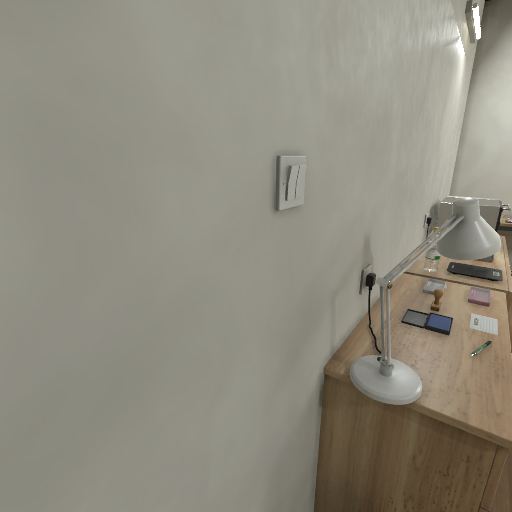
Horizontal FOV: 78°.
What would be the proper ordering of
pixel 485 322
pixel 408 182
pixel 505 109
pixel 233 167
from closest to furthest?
pixel 233 167
pixel 485 322
pixel 408 182
pixel 505 109

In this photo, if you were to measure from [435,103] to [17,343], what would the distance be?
1882 mm

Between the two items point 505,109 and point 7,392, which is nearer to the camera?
point 7,392

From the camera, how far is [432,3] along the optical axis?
3.754ft

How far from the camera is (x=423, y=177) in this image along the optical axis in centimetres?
165.5

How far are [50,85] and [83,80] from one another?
0.026 m

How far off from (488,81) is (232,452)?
3.493m

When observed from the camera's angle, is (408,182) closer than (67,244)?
No

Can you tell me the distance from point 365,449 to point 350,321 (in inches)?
13.71

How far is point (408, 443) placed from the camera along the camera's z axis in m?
0.780

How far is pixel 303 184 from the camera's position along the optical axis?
0.561 meters

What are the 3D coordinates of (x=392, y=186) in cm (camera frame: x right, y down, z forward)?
(49.1, -25.0, 113.7)

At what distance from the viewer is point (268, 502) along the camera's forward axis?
71.0 centimetres

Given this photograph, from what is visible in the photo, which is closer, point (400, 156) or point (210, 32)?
point (210, 32)

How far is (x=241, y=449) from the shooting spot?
0.565 meters

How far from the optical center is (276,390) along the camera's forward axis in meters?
0.641

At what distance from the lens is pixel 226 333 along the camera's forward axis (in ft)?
1.527

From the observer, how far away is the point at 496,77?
267.5 centimetres

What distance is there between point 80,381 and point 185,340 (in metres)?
0.129

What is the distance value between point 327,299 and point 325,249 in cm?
14.3

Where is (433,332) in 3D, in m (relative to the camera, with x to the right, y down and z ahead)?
(0.576, 0.248, 1.025)

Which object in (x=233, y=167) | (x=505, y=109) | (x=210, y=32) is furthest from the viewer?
(x=505, y=109)

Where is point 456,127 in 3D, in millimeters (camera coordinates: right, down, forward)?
(1609, -1031, 2536)
